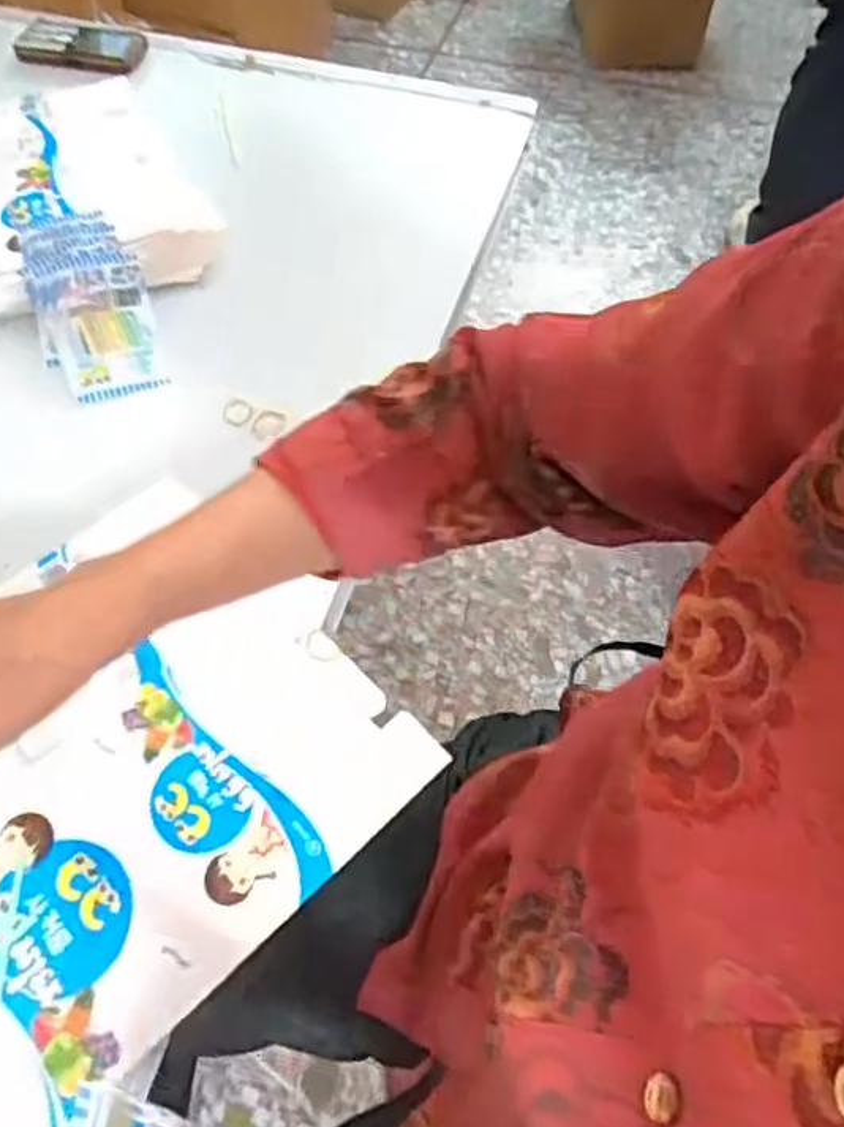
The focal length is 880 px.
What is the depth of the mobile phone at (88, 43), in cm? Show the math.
Edge pixels: (15, 36), (147, 53)
Actual size across the view ≈ 13.2 cm
Size in pixels = √((147 - 15)² + (53 - 36)²) = 133 px
Depth = focal length · actual size / size in pixels = 880 · 13.2 / 133 = 87.3 cm
